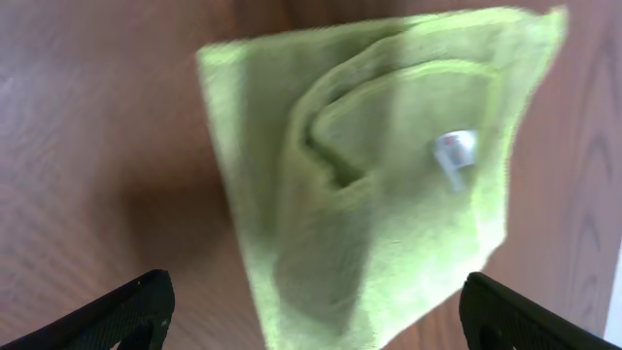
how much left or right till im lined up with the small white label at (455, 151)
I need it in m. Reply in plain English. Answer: Centering the tool tip on the small white label at (455, 151) calls for a sideways translation of 0.070 m right.
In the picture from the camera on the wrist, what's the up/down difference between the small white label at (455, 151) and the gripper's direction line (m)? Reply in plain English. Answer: In the gripper frame, the vertical correction needed to align with the small white label at (455, 151) is 0.015 m up.
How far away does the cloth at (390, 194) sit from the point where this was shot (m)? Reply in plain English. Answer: In this image, the depth of the cloth at (390, 194) is roughly 0.143 m.
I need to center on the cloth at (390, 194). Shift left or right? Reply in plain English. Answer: The cloth at (390, 194) lies to the gripper's right.
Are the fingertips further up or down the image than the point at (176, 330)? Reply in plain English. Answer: The fingertips are further up in the image.
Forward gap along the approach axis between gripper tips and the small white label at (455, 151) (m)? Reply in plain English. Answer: Looking down the gripper's axis, the fingertips are behind the small white label at (455, 151) by 0.073 m.
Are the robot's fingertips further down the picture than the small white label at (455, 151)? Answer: Yes.
